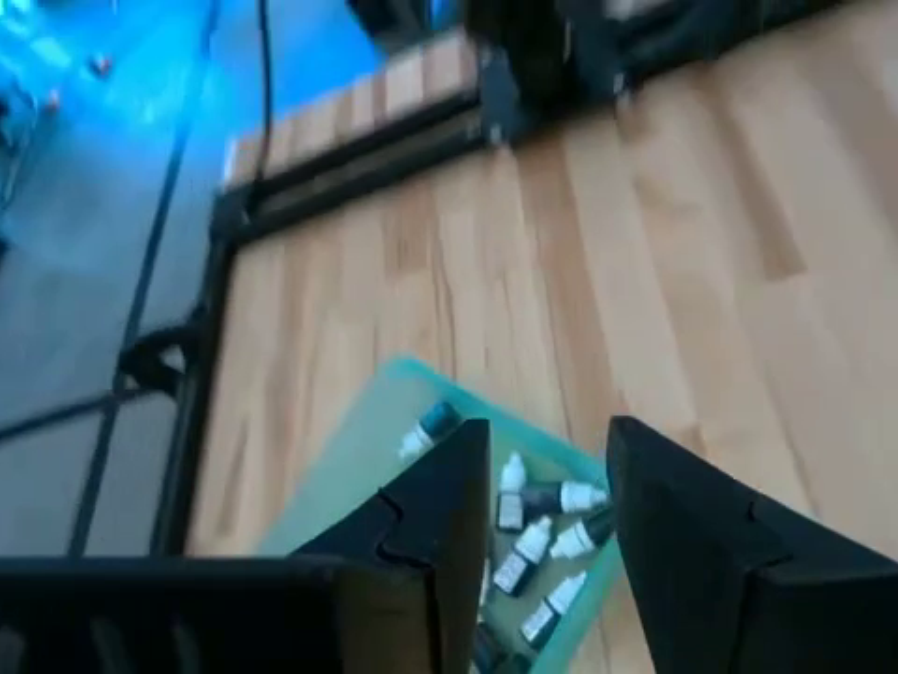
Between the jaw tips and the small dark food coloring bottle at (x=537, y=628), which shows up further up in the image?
the jaw tips
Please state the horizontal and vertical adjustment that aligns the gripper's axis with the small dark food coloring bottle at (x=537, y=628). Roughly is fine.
right by 1 cm, down by 20 cm
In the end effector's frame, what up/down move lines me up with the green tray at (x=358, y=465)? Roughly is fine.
down by 16 cm
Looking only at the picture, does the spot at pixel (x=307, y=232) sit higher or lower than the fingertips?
higher
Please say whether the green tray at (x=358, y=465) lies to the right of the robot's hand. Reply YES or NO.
NO
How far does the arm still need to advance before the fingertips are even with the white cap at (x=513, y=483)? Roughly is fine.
23 cm
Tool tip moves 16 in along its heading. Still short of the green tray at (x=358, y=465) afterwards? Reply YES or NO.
NO
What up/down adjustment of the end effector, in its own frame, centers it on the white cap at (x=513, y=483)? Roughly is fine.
down by 16 cm
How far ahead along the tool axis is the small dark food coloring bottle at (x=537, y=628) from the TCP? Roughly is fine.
16 cm
